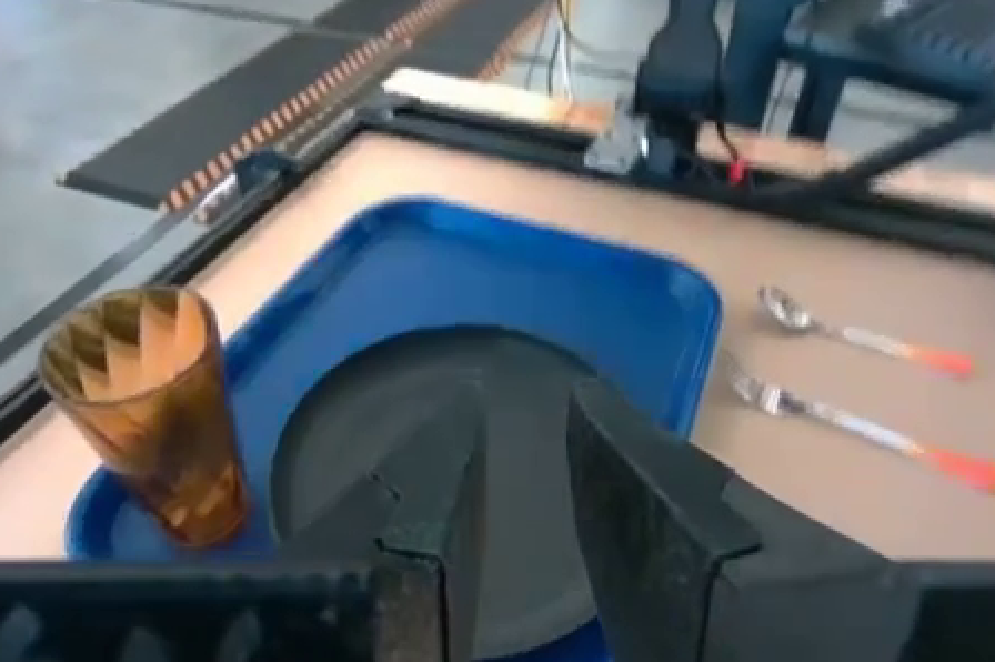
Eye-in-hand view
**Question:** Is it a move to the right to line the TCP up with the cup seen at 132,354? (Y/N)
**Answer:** N

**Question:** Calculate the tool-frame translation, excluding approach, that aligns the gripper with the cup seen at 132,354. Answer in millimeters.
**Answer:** 203 millimeters left, 123 millimeters down

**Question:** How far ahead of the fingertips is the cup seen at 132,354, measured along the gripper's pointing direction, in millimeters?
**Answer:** 281 millimeters

